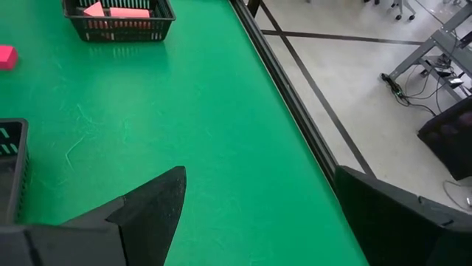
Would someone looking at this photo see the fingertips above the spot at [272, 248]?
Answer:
yes
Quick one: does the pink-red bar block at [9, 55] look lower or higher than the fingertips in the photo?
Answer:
higher
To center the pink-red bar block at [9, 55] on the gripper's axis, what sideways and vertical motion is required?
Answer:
30.4 cm to the left / 4.4 cm up
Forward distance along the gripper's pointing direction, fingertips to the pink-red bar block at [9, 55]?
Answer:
22.5 cm
